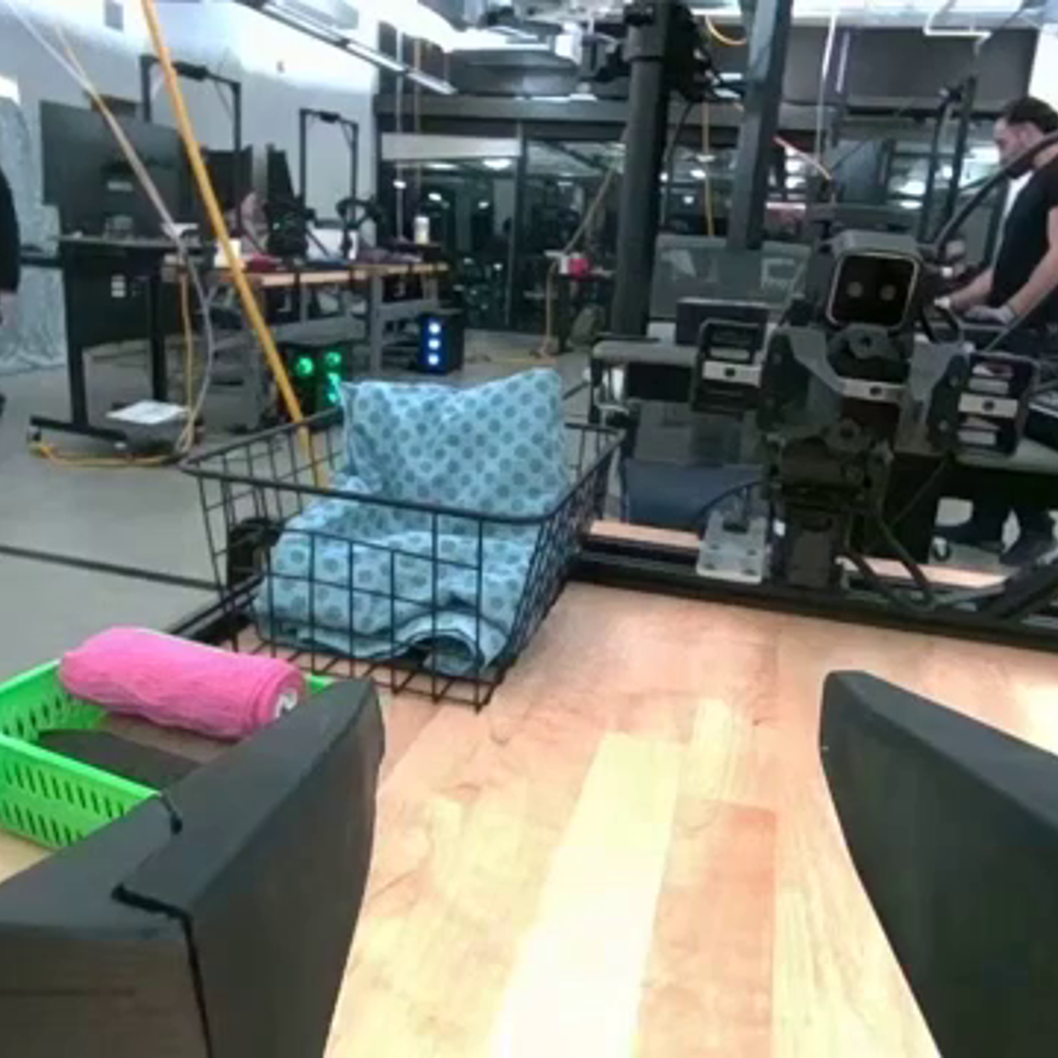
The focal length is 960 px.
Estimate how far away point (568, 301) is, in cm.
526.7
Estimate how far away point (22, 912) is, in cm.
5.6
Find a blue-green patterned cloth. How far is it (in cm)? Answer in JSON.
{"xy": [398, 583], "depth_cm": 60.2}
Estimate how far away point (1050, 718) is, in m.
0.58
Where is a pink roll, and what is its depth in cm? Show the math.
Location: (201, 689)
Endpoints: (171, 725), (190, 641)
Apparent size = sqrt((190 - 171)**2 + (725 - 641)**2) = 86 px
True size ~ 3.9 cm
Depth = focal length * true size / apparent size = 960 * 3.9 / 86 = 43.5 cm
